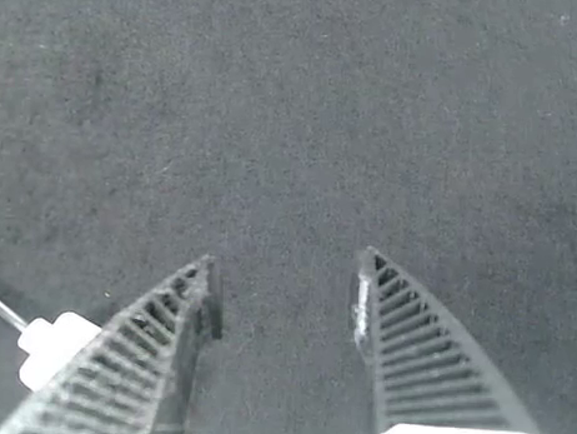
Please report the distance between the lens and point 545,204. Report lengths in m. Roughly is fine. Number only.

0.25

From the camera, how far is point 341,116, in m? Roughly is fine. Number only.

0.25

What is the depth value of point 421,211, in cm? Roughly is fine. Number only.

24

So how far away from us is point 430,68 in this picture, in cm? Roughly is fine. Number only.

26

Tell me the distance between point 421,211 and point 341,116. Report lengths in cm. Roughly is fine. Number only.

5

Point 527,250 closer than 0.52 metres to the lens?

yes

